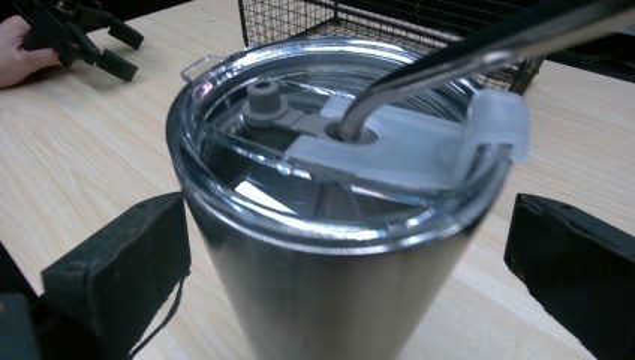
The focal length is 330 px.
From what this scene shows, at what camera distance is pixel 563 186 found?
28.9 cm

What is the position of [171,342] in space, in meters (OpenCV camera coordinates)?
(-0.088, 0.099, 0.196)

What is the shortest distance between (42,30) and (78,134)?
0.131 metres

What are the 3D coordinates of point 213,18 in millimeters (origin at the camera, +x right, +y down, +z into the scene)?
(-179, -277, 559)

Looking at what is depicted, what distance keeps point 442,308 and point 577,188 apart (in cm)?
18.5

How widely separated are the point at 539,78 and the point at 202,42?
478 mm

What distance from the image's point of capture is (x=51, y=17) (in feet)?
1.153

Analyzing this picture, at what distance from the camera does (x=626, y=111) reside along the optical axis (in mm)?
372

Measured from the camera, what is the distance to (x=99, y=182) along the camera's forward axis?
0.291 meters

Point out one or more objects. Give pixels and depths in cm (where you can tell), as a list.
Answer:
- bent metal straw (466, 56)
- clear lid (247, 150)
- basket (300, 20): 55.7 cm
- cup (330, 255)

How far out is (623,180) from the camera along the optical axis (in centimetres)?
29.5

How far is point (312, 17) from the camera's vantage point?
54.3cm

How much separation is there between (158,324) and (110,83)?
0.340 m

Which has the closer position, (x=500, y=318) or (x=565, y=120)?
(x=500, y=318)

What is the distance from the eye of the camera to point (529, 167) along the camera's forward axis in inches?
12.06

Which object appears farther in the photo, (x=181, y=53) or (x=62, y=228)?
(x=181, y=53)

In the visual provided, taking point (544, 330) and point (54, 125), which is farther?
point (54, 125)

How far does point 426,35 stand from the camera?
0.487 meters
